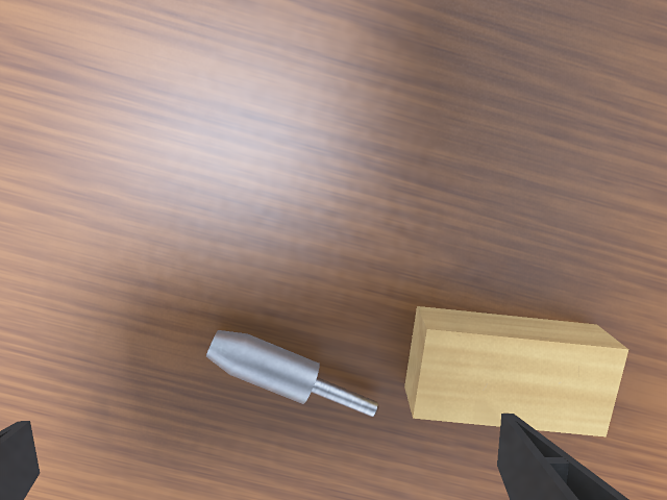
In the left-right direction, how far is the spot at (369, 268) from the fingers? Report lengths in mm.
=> Should be 22 millimetres right.
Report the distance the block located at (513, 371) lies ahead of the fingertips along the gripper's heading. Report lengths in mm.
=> About 18 millimetres along the axis.
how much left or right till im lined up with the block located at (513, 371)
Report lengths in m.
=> Something like 0.054 metres right.
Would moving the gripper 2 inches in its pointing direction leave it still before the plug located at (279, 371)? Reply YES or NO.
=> NO
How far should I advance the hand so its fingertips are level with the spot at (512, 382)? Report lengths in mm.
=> 18 millimetres in the pointing direction.
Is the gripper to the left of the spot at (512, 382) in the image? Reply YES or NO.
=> YES
